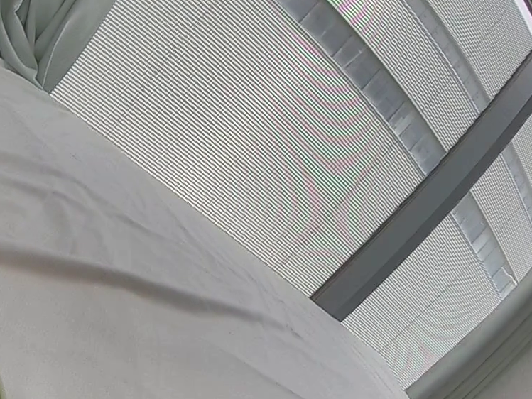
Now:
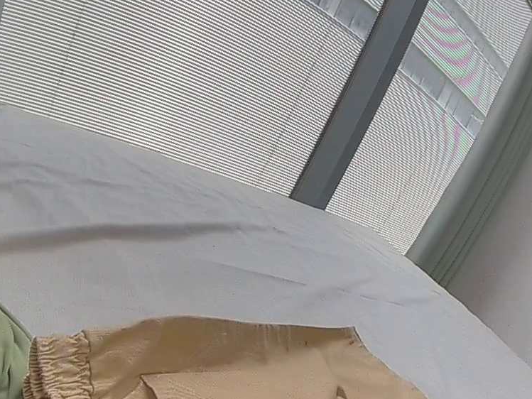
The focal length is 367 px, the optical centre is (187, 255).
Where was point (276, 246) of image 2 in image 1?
[290, 351]
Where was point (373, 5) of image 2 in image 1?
[442, 139]
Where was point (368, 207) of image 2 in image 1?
[381, 333]
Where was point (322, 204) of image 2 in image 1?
[339, 317]
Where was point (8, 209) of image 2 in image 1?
[33, 218]
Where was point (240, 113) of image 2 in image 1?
[291, 202]
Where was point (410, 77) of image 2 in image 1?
[464, 219]
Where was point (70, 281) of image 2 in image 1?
[70, 325]
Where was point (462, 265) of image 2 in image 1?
out of view
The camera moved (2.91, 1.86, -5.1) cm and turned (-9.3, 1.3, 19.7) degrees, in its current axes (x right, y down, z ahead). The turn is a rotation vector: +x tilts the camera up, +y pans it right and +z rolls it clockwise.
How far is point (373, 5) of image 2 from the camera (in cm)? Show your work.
Same point in image 1: (442, 139)
Lens distortion: too large to triangulate
Estimated depth ≈ 118.5 cm
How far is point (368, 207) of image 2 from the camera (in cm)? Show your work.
Same point in image 1: (381, 333)
Lens distortion: too large to triangulate
Estimated depth ≈ 159.7 cm
